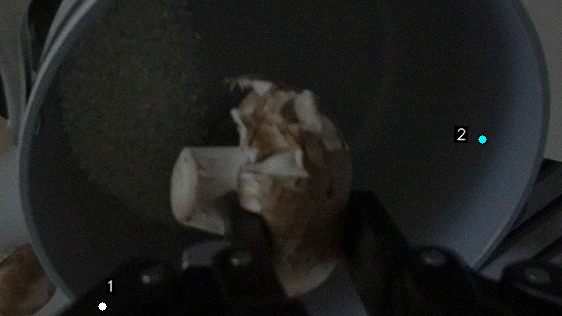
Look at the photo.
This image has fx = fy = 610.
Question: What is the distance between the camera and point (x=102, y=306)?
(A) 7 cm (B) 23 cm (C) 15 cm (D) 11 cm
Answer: (D)

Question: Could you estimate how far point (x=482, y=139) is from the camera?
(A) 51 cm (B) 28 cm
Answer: (B)

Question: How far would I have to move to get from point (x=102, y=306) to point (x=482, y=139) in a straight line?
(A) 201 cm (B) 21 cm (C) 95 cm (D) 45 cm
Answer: (B)

